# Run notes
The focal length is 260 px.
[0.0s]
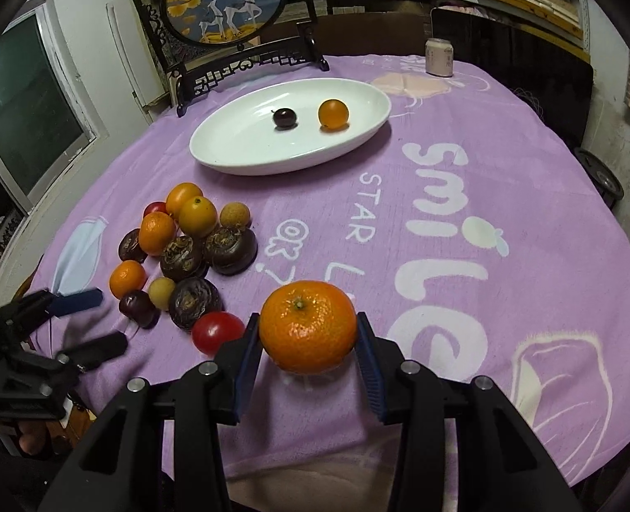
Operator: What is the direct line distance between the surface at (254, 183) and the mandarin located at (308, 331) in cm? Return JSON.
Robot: {"answer_cm": 19.3}
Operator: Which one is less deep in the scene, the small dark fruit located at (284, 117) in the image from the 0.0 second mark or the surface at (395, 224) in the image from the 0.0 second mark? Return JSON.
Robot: {"answer": "surface at (395, 224) in the image from the 0.0 second mark"}
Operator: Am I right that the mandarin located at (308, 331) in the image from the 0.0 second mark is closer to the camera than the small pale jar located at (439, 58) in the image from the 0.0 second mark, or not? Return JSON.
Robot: {"answer": true}
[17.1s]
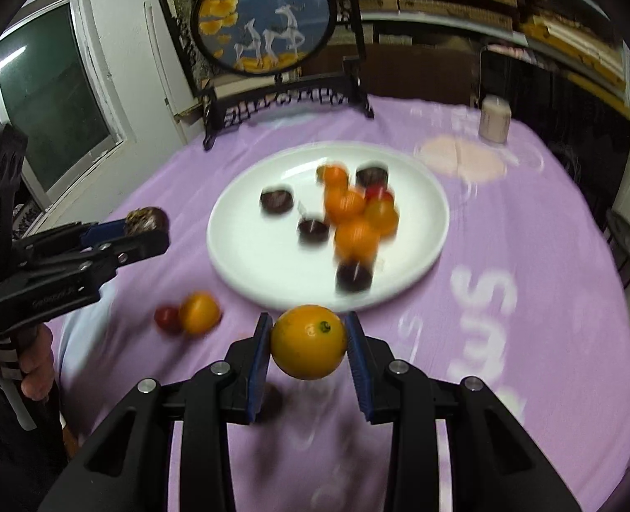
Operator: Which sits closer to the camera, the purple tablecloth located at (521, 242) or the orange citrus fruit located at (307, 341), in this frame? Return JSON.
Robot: {"answer": "orange citrus fruit"}
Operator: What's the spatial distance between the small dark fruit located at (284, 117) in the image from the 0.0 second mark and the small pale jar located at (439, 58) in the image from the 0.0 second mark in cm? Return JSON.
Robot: {"answer_cm": 40.6}
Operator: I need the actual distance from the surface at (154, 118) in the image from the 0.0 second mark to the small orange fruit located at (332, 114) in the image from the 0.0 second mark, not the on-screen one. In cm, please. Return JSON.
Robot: {"answer_cm": 154.3}
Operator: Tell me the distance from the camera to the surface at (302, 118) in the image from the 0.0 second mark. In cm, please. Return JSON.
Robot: {"answer_cm": 31.1}
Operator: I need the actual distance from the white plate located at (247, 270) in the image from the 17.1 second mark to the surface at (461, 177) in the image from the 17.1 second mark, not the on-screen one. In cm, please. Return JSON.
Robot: {"answer_cm": 31.1}
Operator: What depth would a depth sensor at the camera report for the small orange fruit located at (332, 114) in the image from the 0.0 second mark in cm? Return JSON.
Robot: {"answer_cm": 25.5}
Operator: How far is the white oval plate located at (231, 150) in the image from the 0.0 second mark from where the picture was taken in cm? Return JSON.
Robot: {"answer_cm": 28.7}
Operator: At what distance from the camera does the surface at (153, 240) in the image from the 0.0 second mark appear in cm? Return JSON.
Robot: {"answer_cm": 19.0}
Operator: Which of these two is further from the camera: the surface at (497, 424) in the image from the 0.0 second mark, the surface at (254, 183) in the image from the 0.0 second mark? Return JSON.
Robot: {"answer": "surface at (254, 183) in the image from the 0.0 second mark"}
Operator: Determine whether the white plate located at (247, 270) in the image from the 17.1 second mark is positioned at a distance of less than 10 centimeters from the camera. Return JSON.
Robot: {"answer": false}
